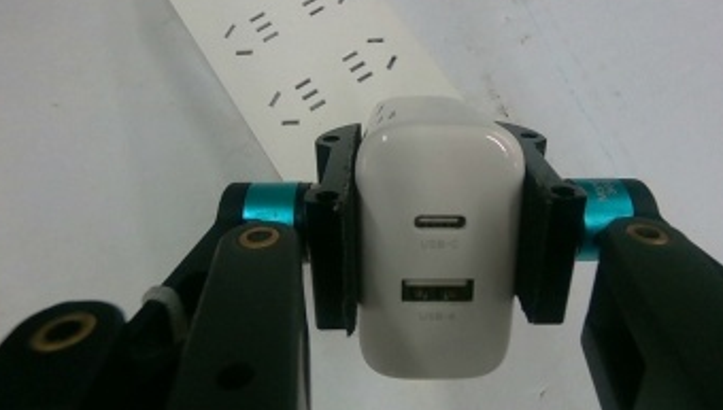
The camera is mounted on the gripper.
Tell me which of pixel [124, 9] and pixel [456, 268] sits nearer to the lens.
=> pixel [456, 268]
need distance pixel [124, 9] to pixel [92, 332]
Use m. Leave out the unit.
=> 0.254
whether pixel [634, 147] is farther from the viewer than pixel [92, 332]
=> Yes.
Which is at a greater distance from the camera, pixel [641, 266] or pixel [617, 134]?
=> pixel [617, 134]
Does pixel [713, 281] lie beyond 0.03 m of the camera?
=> Yes.
